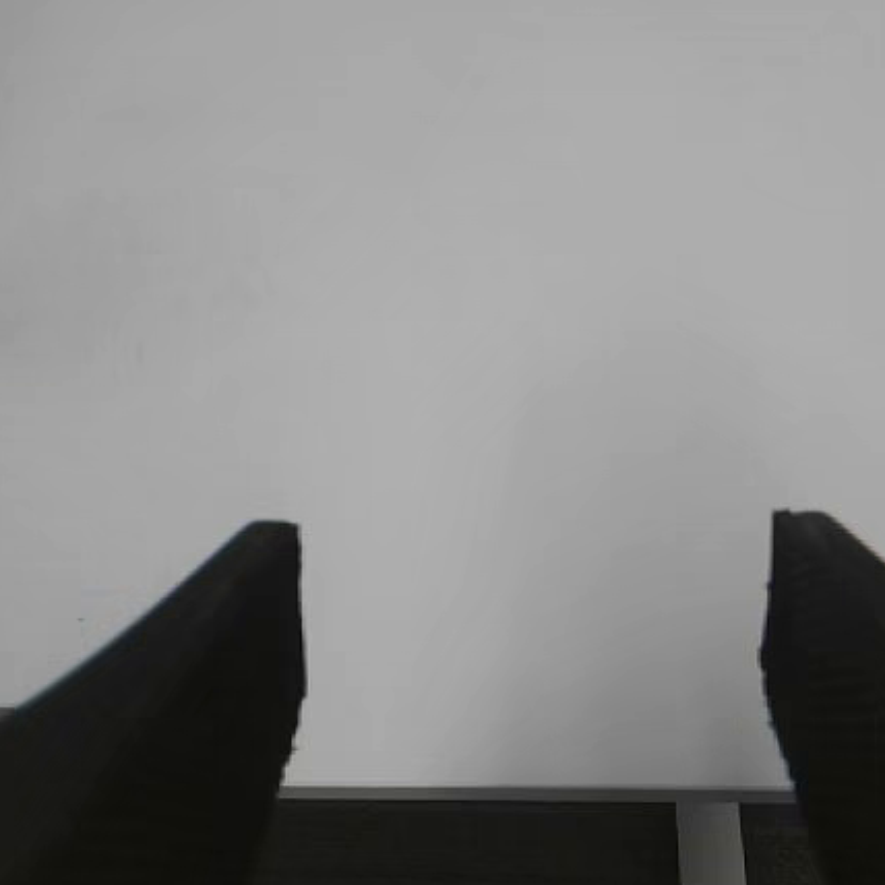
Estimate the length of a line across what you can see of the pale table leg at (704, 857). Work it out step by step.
Physical size ≈ 6.3 cm
Edge pixels: (678, 859), (742, 856)
Size in pixels = √((742 - 678)² + (859 - 856)²) = 64 px
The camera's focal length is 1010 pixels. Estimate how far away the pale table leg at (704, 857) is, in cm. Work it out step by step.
Distance from the camera = focal length · physical size / size in pixels = 1010 · 6.3 / 64 = 99.4 cm
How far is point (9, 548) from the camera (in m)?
0.379
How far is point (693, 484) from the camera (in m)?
0.399
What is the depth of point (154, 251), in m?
0.464
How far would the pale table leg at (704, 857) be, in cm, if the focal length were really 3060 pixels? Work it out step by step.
Distance from the camera = focal length · physical size / size in pixels = 3060 · 6.3 / 64 = 301.2 cm
